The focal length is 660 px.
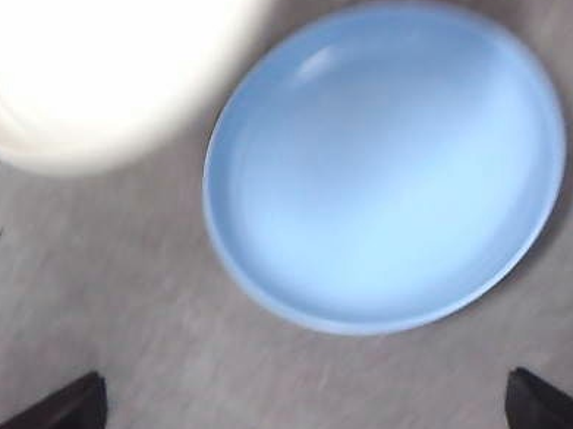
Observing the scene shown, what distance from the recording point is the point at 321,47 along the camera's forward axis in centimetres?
42.2

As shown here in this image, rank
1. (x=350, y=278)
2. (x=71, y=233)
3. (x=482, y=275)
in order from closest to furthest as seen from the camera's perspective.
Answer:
(x=482, y=275), (x=350, y=278), (x=71, y=233)

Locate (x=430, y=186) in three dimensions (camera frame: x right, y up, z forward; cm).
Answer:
(8.2, 1.6, 37.7)

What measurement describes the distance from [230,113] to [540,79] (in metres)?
0.180

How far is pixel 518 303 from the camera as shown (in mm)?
340

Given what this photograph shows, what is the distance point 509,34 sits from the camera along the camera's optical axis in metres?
0.409

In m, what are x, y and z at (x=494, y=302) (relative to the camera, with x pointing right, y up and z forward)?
(0.109, -0.046, 0.343)

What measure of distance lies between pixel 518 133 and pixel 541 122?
0.016 metres

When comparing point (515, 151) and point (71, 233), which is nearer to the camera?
point (515, 151)

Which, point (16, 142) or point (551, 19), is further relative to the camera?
point (551, 19)

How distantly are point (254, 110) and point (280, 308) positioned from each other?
13.3 centimetres

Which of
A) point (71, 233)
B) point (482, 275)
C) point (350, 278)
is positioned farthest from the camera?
point (71, 233)

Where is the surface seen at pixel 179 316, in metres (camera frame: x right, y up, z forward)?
(-0.063, -0.061, 0.390)

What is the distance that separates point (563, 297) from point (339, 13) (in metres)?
0.238

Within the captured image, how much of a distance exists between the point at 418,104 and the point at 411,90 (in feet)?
0.038

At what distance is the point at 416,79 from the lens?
40.8 centimetres

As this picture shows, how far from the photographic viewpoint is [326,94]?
0.420 meters

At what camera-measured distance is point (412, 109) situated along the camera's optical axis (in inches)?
15.79

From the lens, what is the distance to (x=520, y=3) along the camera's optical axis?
41.6 cm

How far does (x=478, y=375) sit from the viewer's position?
331 millimetres

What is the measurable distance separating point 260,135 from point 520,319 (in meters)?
0.190

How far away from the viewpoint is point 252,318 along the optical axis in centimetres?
37.7

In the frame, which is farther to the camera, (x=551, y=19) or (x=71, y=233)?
(x=71, y=233)
